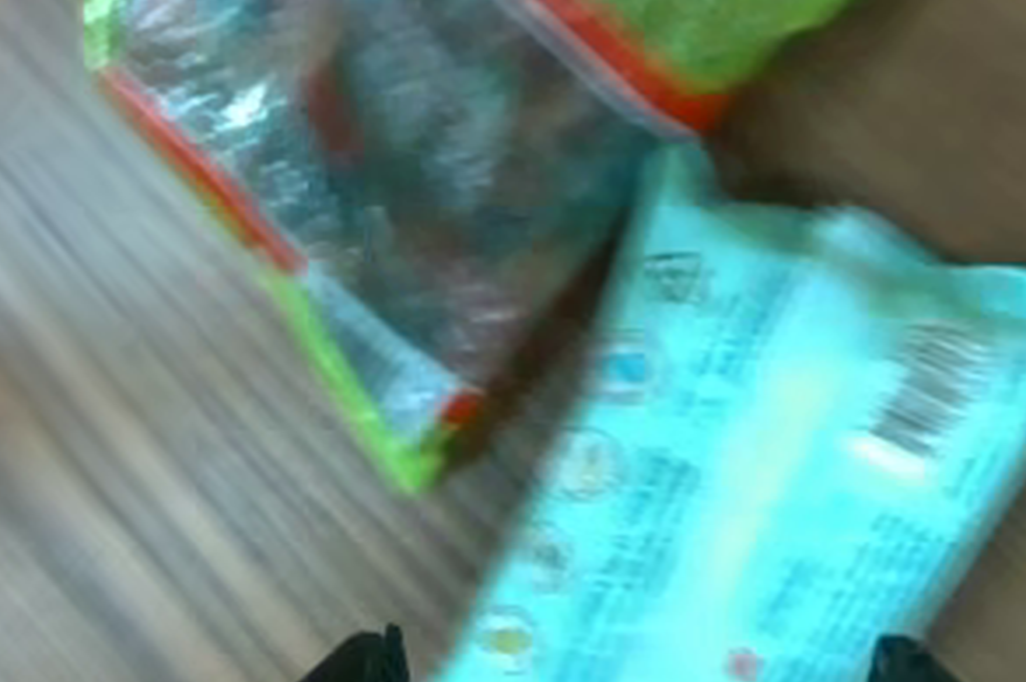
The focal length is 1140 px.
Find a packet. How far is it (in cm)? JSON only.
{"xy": [835, 379], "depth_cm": 18.8}
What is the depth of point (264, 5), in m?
0.216
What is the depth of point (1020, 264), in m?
0.206
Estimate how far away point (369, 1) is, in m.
0.211
